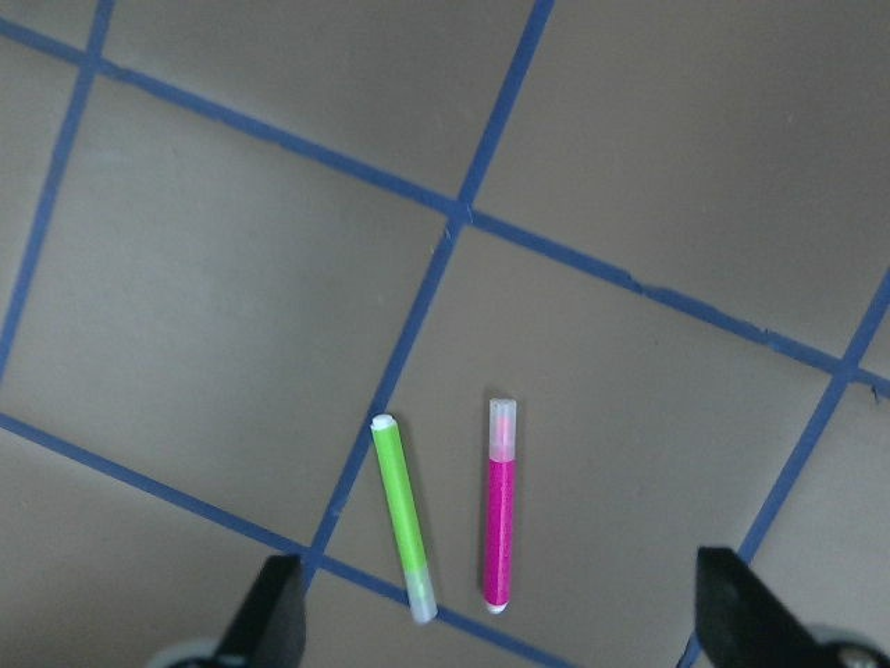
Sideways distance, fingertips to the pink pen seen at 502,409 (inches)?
Right: 0.8 in.
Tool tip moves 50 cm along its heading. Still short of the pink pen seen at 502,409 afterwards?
No.
